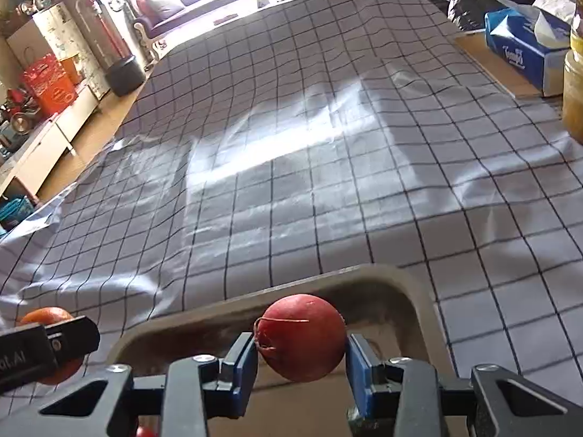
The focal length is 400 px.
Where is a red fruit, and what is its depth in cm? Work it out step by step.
Position in the image: (301, 338)
Edges: (267, 308), (336, 366)
Span in pixels = √((336 − 267)² + (366 − 308)²) = 90 px
Real span ≈ 3.1 cm
Depth = focal length × real span ÷ span in pixels = 400 × 3.1 ÷ 90 = 13.8 cm
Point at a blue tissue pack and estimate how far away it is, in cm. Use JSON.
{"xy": [521, 49], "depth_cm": 38.0}
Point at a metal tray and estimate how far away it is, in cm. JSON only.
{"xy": [401, 290], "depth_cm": 25.2}
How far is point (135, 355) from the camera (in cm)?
29.4
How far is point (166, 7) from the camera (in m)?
3.610
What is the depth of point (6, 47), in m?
2.778
